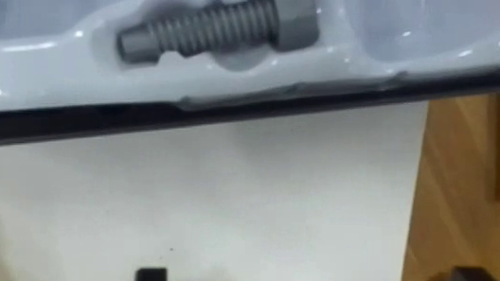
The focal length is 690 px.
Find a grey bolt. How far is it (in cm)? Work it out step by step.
Position in the image: (275, 20)
Endpoints: (119, 55), (315, 6)
Apparent size = sqrt((315 - 119)^2 + (55 - 6)^2) = 202 px
Physical size: about 5.4 cm
Distance = focal length * physical size / apparent size = 690 * 5.4 / 202 = 18.4 cm
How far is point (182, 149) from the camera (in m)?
0.241
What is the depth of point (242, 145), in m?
0.241
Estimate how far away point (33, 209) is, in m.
0.245
